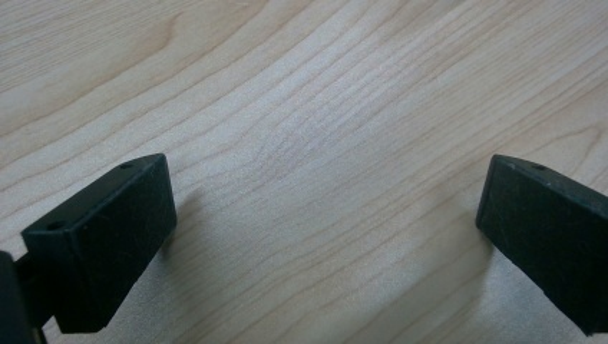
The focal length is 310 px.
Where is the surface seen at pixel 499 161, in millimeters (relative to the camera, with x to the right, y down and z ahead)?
(50, -3, 79)

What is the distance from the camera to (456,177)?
10.5 cm

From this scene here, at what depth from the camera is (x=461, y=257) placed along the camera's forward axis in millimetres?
95

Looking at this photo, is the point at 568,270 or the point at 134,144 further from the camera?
the point at 134,144

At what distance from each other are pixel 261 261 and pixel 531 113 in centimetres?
11.1

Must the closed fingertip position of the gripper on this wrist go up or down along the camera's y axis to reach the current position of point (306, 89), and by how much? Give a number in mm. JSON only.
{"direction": "up", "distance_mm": 33}

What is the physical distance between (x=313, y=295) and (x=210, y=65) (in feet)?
0.300

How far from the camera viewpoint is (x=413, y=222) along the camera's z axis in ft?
0.323

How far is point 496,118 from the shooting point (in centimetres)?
11.3

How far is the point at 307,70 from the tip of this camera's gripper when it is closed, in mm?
43

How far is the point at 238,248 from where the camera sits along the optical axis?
3.72 inches

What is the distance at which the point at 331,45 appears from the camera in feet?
0.409

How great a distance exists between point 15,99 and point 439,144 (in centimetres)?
15.4

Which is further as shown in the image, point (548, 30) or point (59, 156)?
point (548, 30)

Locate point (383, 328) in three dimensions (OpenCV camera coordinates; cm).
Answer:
(2.2, 4.4, 8.7)

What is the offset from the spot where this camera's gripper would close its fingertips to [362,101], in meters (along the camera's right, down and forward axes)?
(0.012, -0.028, 0.003)

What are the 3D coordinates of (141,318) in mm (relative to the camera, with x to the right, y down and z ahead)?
(-46, 41, 87)

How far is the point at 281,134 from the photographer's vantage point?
4.30 inches

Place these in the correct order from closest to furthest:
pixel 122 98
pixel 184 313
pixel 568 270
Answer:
1. pixel 568 270
2. pixel 184 313
3. pixel 122 98

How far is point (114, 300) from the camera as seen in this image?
62mm

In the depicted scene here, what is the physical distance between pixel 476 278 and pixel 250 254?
2.69 inches

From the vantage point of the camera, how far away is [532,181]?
69mm

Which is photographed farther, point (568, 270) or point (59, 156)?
point (59, 156)

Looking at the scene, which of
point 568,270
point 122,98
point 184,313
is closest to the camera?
point 568,270

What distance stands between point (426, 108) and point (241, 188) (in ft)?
0.238

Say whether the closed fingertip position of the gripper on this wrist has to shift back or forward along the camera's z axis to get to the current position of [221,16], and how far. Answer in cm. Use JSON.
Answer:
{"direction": "forward", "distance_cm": 1.8}

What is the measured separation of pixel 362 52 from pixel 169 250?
10.0cm
